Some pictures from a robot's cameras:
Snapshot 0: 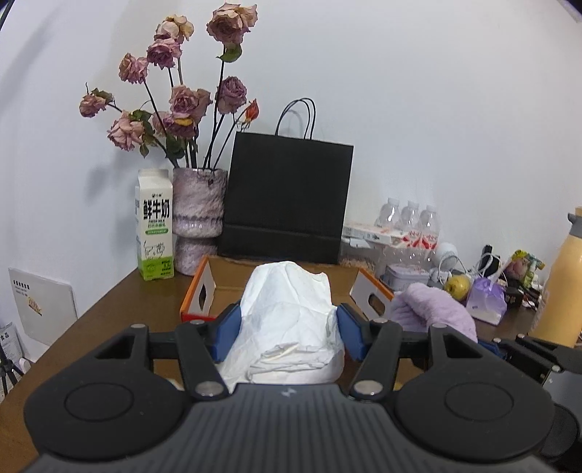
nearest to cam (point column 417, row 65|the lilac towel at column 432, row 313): The lilac towel at column 432, row 313.
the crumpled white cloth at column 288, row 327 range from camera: 131 millimetres.
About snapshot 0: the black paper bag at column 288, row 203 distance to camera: 573 millimetres.
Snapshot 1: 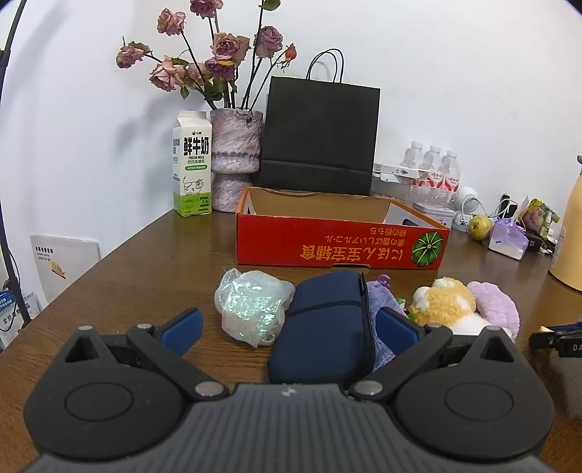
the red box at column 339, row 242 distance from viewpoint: 369 millimetres.
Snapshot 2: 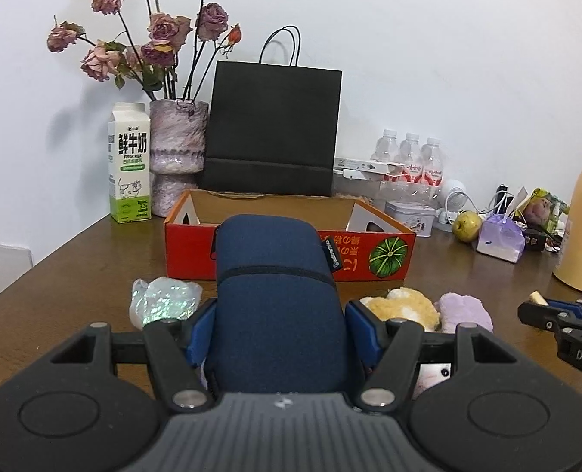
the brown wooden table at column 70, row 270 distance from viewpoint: 360 millimetres.
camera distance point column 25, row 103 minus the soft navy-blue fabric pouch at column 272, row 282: 459 millimetres.
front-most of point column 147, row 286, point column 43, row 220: Point column 147, row 286.
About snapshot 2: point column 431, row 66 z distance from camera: 701 millimetres.
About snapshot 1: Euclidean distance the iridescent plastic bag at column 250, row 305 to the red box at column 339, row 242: 195 millimetres.
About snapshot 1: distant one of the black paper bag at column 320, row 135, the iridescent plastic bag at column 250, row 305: The black paper bag.
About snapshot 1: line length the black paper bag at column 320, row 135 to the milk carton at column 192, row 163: 291 millimetres.
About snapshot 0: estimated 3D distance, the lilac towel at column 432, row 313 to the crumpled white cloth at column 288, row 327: 120 millimetres.
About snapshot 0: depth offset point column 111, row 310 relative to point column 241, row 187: -167 millimetres.
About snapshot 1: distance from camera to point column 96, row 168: 688 millimetres.
